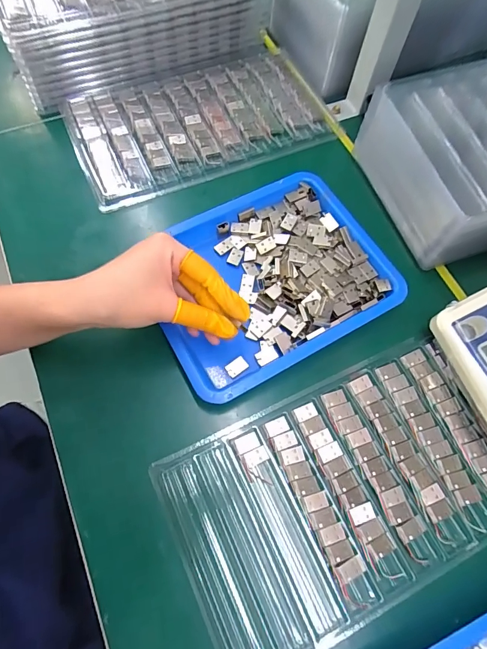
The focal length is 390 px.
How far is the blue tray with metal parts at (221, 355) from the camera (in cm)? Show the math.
Opposite edges: (164, 335), (359, 224)
True size ≈ 21.1 cm
Size in pixels = √((359 - 164)² + (335 - 224)²) = 224 px
Distance = focal length · true size / size in pixels = 390 · 21.1 / 224 = 36.7 cm
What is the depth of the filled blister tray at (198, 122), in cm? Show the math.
Opposite edges: (77, 161), (303, 86)
True size ≈ 28.0 cm
Size in pixels = √((303 - 77)² + (161 - 86)²) = 238 px
Distance = focal length · true size / size in pixels = 390 · 28.0 / 238 = 45.9 cm
